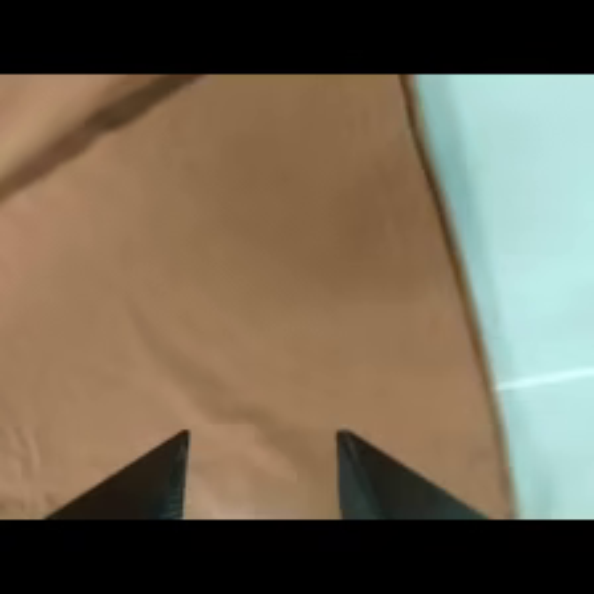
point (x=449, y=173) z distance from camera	8.2in
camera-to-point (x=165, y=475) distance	6.2in
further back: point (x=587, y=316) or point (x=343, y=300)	Point (x=343, y=300)
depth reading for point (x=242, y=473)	12.0in
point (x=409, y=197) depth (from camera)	8.6in
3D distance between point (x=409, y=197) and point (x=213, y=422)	5.9in
